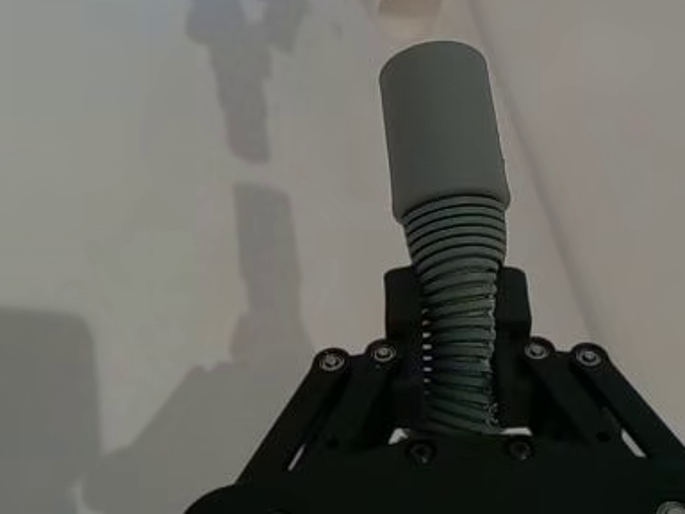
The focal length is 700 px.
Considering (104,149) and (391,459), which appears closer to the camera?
(391,459)

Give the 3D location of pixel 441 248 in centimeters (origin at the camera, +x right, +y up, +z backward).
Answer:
(2.3, 0.2, -16.1)

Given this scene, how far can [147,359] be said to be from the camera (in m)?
0.224

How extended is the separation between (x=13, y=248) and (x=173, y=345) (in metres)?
0.055

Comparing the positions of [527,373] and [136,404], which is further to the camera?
[136,404]

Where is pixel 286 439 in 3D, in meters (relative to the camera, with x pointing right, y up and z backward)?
(-0.010, -0.035, -0.140)

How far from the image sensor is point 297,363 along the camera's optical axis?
0.852 ft

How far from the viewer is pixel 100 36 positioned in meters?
0.271

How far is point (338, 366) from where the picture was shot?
0.158 metres

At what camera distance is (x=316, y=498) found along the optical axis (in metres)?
0.116

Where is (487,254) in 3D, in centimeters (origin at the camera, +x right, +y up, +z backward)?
(3.4, 0.1, -16.0)

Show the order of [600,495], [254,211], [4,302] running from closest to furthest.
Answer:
[600,495]
[4,302]
[254,211]

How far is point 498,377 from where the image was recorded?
15.1cm

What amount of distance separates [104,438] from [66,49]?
14.0cm

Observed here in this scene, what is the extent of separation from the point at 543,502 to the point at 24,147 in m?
0.192

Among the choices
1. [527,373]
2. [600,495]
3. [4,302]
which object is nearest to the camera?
[600,495]

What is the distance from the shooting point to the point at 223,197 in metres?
0.276

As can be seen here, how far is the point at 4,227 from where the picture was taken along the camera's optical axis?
8.40 inches

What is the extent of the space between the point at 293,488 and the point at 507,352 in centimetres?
5.9

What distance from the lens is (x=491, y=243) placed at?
0.161 m

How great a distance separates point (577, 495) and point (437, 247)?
6.6 cm

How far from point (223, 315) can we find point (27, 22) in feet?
0.404

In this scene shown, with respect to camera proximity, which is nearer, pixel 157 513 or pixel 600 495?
pixel 600 495
